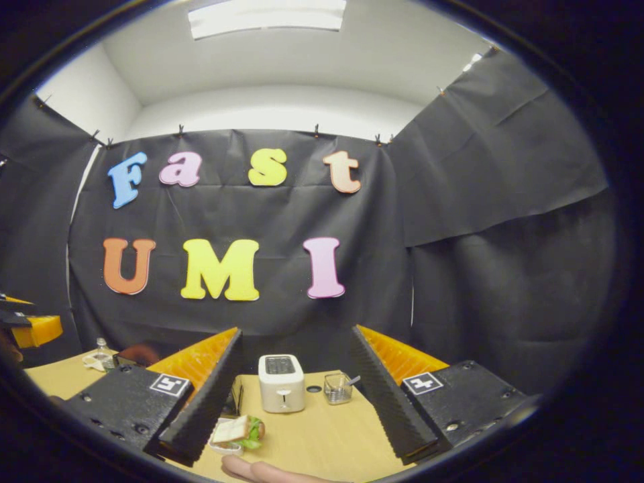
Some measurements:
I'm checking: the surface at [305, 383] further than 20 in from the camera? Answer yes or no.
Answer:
yes
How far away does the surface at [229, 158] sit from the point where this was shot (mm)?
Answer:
around 966 mm
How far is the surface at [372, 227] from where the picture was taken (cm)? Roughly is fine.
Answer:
around 107 cm
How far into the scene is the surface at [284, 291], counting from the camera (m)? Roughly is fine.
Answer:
around 0.90 m
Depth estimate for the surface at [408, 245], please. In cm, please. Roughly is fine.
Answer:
around 104 cm
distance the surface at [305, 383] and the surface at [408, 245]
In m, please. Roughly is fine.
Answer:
around 0.86 m
